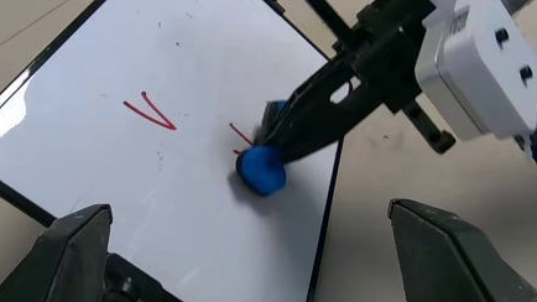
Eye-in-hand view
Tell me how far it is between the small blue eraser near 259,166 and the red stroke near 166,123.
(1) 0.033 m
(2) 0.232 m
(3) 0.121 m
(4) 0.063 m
4

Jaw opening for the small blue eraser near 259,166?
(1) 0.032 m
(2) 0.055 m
1

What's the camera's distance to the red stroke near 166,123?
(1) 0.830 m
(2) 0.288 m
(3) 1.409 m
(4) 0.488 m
2

